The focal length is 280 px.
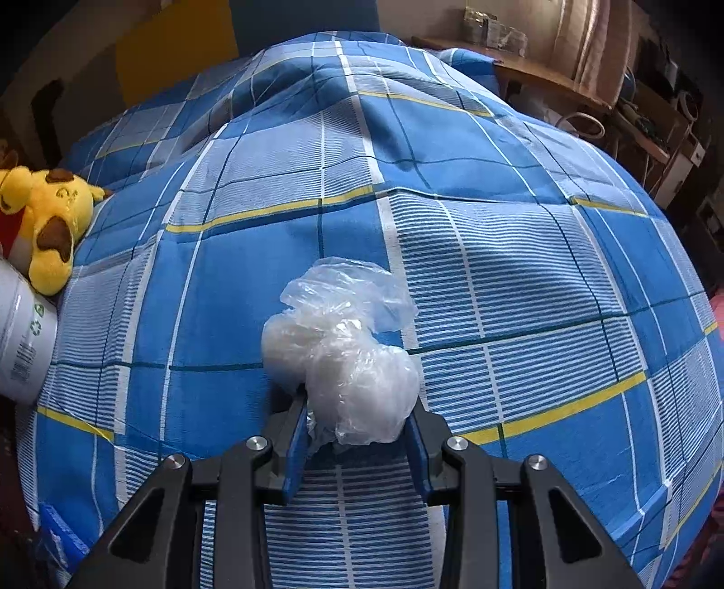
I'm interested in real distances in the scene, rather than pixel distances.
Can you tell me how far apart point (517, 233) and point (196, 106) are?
0.583 m

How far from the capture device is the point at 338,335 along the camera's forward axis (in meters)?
0.098

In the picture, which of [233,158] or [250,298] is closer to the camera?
[250,298]

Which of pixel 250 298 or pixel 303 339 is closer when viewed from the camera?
pixel 303 339

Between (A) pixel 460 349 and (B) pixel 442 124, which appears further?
(B) pixel 442 124

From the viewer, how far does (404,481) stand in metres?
0.104

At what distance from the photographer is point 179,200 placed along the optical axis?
0.196m

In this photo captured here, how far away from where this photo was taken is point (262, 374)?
0.131m

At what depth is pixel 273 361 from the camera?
0.110 m

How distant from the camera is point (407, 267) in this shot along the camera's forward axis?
0.485 ft

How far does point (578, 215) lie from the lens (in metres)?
0.167

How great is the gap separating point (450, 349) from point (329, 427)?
69 millimetres

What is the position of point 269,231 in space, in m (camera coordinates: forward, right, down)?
(0.171, -0.056, -0.056)

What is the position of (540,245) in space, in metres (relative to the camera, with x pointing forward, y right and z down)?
(0.152, 0.123, -0.047)

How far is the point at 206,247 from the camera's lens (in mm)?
171

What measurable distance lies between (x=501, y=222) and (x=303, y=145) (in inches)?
7.07

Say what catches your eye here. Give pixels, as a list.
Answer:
- desk (543, 77)
- tin (18, 345)
- crumpled clear plastic bag (344, 354)

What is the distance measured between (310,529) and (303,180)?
8.68 inches
